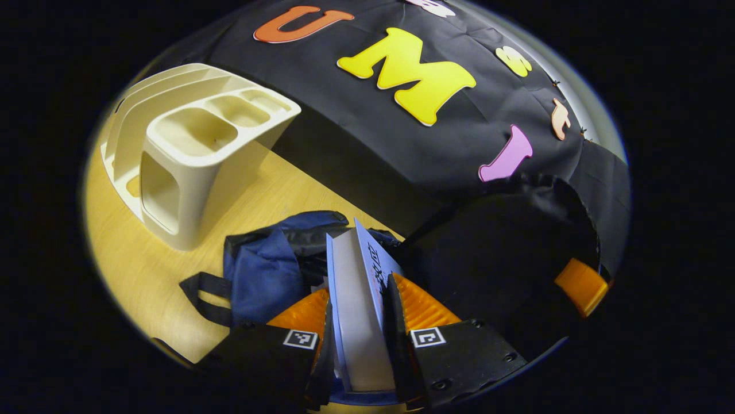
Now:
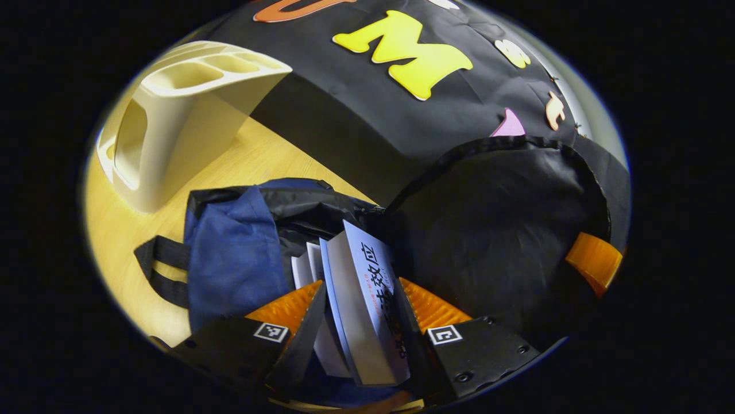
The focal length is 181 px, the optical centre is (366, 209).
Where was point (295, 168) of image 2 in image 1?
[312, 200]
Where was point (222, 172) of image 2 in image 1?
[247, 210]
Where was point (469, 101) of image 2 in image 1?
[474, 121]
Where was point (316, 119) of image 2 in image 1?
[329, 151]
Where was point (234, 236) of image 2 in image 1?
[264, 271]
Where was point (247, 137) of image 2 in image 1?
[266, 171]
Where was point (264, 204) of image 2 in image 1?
[288, 245]
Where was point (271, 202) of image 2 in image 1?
[294, 242]
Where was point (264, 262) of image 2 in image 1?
[289, 291]
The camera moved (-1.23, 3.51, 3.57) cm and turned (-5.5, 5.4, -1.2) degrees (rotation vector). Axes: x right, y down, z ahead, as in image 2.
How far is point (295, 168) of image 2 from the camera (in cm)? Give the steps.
In image 1: (312, 200)
Lens distortion: too large to triangulate
Depth by eye ≈ 37.1 cm
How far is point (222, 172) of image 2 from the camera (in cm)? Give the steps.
In image 1: (247, 210)
Lens distortion: too large to triangulate
Depth by eye ≈ 19.9 cm
